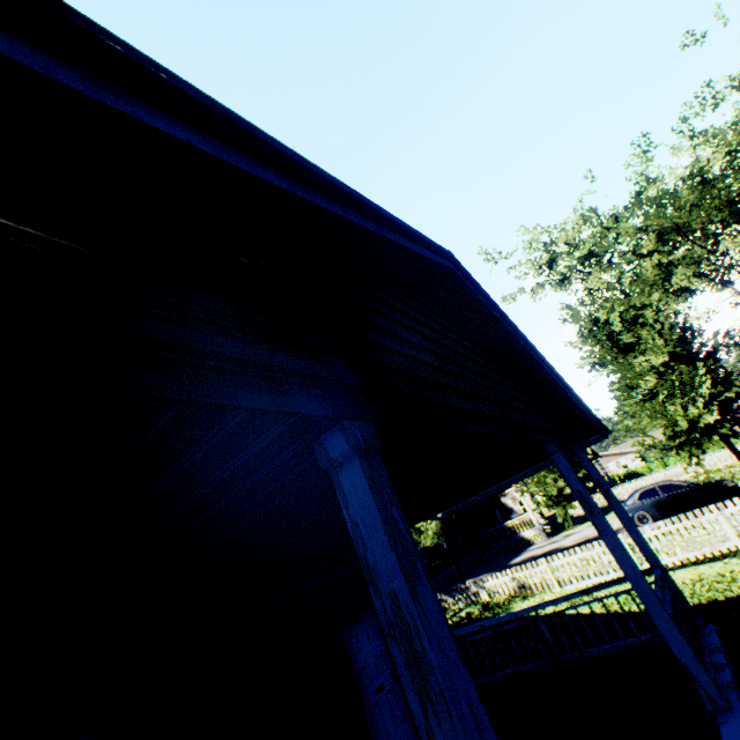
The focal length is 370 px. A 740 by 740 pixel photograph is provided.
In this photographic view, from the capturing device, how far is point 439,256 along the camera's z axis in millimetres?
4199

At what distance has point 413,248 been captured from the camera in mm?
3184

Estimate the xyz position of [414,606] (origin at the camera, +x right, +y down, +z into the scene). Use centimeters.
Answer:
(18, 94, 146)

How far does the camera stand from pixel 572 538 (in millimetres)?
21516

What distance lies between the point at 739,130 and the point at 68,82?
10.4m

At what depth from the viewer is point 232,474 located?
1859mm

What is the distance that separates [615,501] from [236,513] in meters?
7.54

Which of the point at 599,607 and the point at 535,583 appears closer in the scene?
the point at 599,607

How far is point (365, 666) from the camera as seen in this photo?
694 centimetres

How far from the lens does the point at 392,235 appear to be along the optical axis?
110 inches

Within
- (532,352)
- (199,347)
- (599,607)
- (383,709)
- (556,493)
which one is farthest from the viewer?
(556,493)

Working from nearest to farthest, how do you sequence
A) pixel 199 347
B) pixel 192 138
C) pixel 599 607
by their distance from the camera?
pixel 192 138 < pixel 199 347 < pixel 599 607

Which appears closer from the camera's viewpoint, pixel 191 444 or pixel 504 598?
pixel 191 444

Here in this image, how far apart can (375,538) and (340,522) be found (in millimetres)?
3088

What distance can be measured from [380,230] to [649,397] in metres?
15.7

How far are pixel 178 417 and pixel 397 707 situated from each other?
8.45 metres

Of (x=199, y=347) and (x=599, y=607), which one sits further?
(x=599, y=607)

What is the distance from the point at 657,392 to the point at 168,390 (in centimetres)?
1604

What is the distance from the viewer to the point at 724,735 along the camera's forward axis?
12.8ft

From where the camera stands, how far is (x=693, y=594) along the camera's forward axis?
31.3ft

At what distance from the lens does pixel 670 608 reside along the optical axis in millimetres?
5289

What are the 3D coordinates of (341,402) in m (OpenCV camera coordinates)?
(-0.15, 0.17, 1.92)

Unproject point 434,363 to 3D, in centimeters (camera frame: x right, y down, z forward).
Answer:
(61, -6, 351)
